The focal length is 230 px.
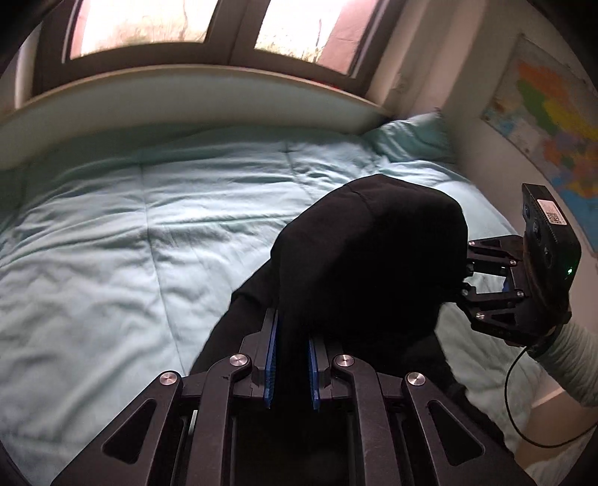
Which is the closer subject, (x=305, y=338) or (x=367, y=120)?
(x=305, y=338)

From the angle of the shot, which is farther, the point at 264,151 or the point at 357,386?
the point at 264,151

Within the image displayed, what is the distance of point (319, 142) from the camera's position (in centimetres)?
66.4

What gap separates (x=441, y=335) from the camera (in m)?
0.395

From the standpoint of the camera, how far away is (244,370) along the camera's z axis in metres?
0.071

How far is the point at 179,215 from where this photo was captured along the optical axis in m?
0.383

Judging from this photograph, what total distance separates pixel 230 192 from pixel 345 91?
0.702 metres

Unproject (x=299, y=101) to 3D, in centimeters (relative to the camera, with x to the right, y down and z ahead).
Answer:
(1.2, -46.2, 59.3)

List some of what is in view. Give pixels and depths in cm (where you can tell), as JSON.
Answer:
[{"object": "pale green bed quilt", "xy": [149, 243], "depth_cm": 32.6}, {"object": "black garment", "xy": [373, 262]}]

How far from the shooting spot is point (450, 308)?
0.455 metres

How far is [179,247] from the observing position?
345 millimetres

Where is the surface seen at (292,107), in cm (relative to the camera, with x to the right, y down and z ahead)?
(-0.8, -44.3, 60.1)

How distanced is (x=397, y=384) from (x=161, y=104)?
0.645 meters

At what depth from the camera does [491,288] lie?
0.472 metres

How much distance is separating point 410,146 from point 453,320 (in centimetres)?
64.8

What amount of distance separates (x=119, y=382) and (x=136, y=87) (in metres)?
0.577

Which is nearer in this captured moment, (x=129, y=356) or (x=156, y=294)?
(x=129, y=356)

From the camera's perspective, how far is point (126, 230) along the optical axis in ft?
1.048
